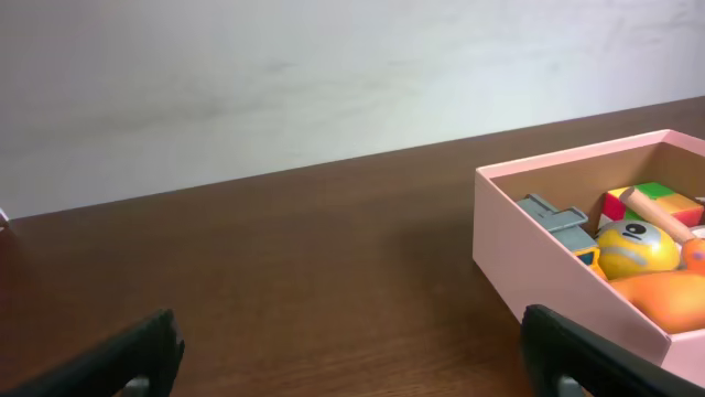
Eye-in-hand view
Looking at the image, does the multicoloured puzzle cube at [679, 205] sit to the right of the end effector?
A. No
B. Yes
B

In gripper-forward terms, how far away is the multicoloured puzzle cube at [679, 205] from the tips?
A. 203 mm
B. 60 mm
C. 110 mm
D. 33 mm
A

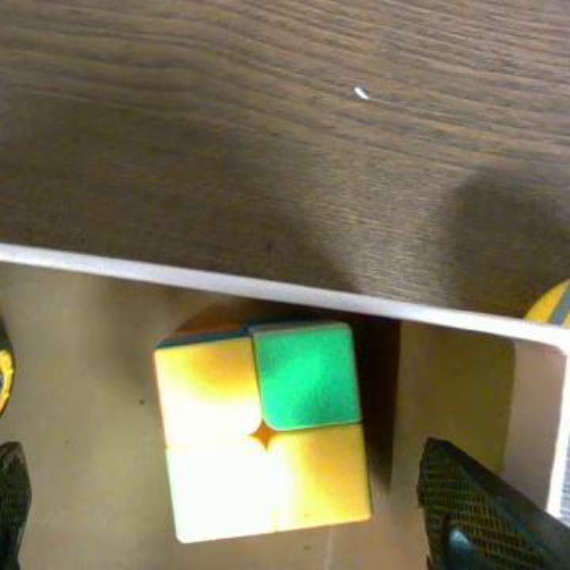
Looking at the image, does the multicoloured puzzle cube at [258, 395] sit to the right of the end effector?
A. Yes
B. No
A

In gripper-forward terms, how far away is the multicoloured puzzle cube at [258, 395] from the tips?
A. 34 mm
B. 48 mm
A

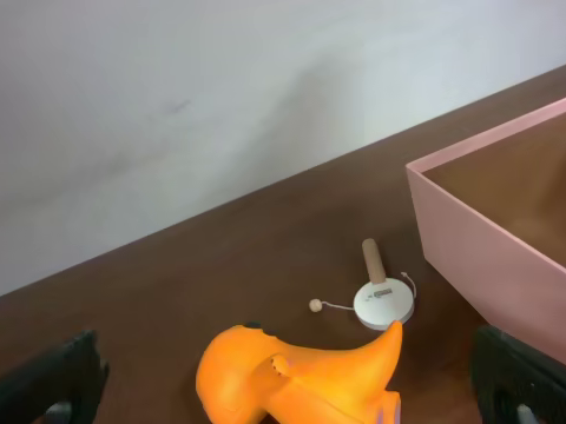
Looking at the image, does the box at [539, 196] sit to the right of the end effector?
A. No
B. Yes
B

In gripper-forward terms, how far away is the orange toy at [263, 376] from the tips?
A. 96 mm
B. 335 mm
C. 221 mm
D. 146 mm
A

